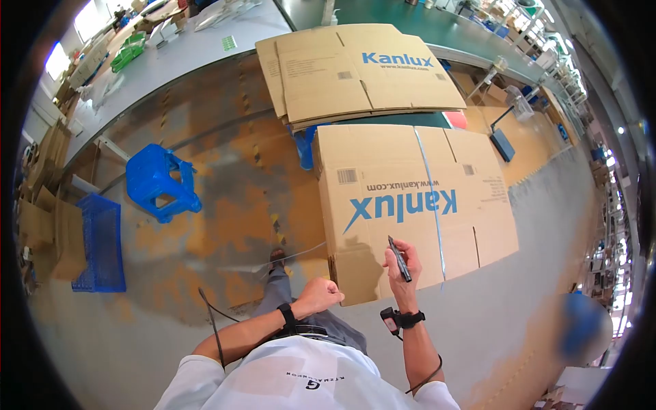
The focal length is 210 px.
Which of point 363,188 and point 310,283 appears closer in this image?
point 310,283

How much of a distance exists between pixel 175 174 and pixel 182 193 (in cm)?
34.0

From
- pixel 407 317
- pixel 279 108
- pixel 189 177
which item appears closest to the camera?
pixel 407 317

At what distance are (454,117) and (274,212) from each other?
4.971 feet

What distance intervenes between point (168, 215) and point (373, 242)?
1.361 metres

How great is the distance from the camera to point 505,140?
2.057 meters

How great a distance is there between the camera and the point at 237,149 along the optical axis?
1485 mm

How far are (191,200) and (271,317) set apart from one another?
119.1 centimetres

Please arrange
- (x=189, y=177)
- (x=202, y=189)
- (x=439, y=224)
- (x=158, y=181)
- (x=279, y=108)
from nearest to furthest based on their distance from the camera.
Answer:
(x=439, y=224) < (x=279, y=108) < (x=158, y=181) < (x=189, y=177) < (x=202, y=189)

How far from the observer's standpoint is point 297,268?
4.357ft

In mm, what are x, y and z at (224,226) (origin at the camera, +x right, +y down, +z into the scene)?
(-751, 118, 1309)

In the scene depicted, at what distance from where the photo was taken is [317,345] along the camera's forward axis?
33.2cm

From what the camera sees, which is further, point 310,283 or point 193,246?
point 193,246

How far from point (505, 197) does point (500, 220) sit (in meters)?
0.130

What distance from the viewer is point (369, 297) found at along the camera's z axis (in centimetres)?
50.9

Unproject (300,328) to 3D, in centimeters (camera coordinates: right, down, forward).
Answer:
(-7.4, 25.9, 40.1)

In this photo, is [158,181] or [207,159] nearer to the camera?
[158,181]

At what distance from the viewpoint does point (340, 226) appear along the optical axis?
0.544 meters

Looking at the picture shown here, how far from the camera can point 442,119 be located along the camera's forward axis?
0.878 metres

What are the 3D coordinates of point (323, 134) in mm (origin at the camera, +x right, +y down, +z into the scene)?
(-31, -226, 611)

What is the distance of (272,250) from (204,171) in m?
0.837

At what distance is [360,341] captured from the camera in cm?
47.1

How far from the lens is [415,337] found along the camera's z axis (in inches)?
14.42
